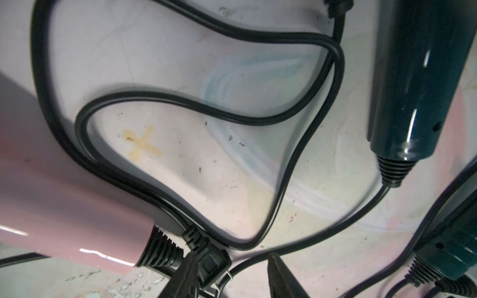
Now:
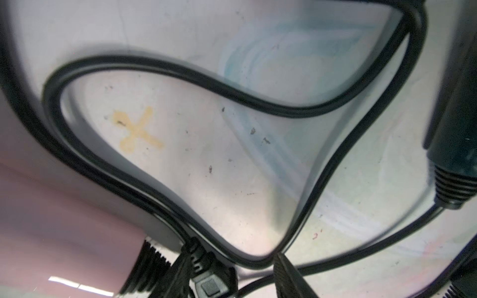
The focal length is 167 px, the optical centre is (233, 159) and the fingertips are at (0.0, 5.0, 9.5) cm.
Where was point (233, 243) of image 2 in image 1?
[224, 229]
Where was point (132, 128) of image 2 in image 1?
[138, 142]
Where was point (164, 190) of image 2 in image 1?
[165, 189]
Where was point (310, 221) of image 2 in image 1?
[284, 207]
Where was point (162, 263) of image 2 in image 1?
[169, 244]
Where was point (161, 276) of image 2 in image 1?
[169, 254]
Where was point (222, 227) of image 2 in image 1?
[213, 216]
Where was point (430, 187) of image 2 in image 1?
[378, 171]
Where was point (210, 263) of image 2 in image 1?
[206, 244]
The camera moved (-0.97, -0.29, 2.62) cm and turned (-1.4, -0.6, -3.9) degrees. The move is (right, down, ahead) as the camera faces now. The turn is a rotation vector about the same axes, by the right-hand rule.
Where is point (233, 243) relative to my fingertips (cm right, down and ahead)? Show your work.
Same point in image 1: (224, 229)
Lens distortion: small
Corrected for the turn = (224, 229) rotated by (1.4, 0.6, 3.9) degrees = (221, 224)
Disparity in y = 224 − 243 = -19 px
Pixels from centre = 224 − 159 = 65 px
Depth = (focal length × move down − pixels from centre × move ahead) / disparity = (167 × (-0.29) − 65 × 2.62) / (-19) = (-48.43 − 170.3) / (-19) = -218.73 / (-19) = 11.5 cm
Right of the camera ≈ 0.1 cm
Down from the camera ≈ 5.4 cm
Offset = (right, down, depth) − fingertips = (0.1, 5.4, 11.5) − (0.0, 5.0, 9.5) = (0.1, 0.4, 2.0) cm
Between the fingers? no
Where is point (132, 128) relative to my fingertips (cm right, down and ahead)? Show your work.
Same point in image 1: (138, 142)
Lens distortion: small
Corrected for the turn = (138, 142) rotated by (1.4, 0.6, 3.9) degrees = (142, 132)
Disparity in x = 142 − 132 = 10 px
Pixels from centre = 142 − 233 = -91 px
Depth = (focal length × move right − pixels from centre × move ahead) / disparity = (167 × (-0.97) − (-91) × 2.62) / 10 = (-161.99 − (-238.42)) / 10 = 76.43 / 10 = 7.6 cm
Right of the camera = (x − centre x) × depth / focal length = (132 − 233) × 7.6 / 167 = -4.6 cm
Down from the camera = (y − centre y) × depth / focal length = (128 − 159) × 7.6 / 167 = -1.4 cm
Offset = (right, down, depth) − fingertips = (-4.6, -1.4, 7.6) − (0.0, 5.0, 9.5) = (-4.6, -6.4, -1.9) cm
Between the fingers? no
